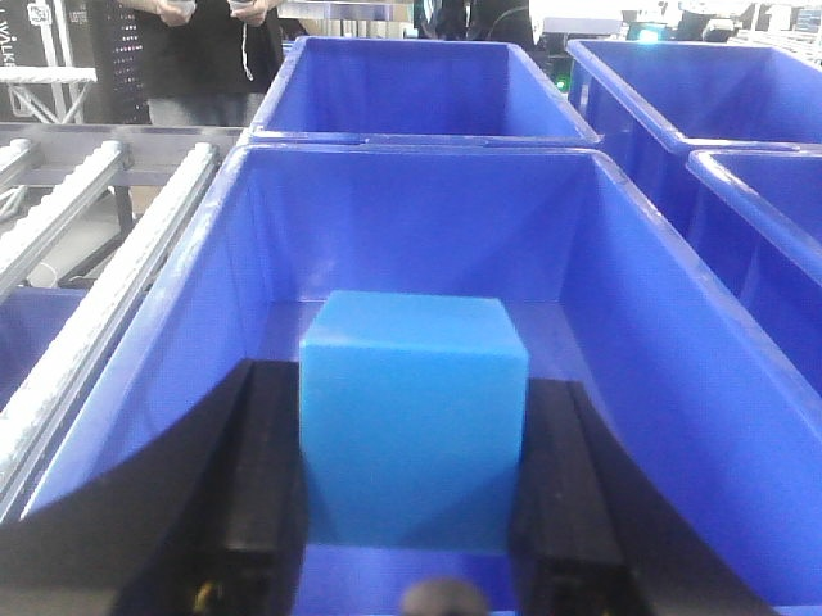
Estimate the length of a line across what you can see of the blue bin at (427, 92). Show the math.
Physical span ~ 33.7 cm
Opposite edges: (270, 88), (561, 96)
Apparent span = sqrt((561 - 270)**2 + (96 - 88)**2) = 291 px
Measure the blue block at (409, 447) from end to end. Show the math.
Physical span ~ 4.2 cm
Opposite edges: (405, 546), (417, 296)
Apparent span = sqrt((417 - 405)**2 + (546 - 296)**2) = 250 px
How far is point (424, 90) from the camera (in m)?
1.00
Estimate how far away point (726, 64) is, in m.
1.01
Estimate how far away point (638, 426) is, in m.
0.48
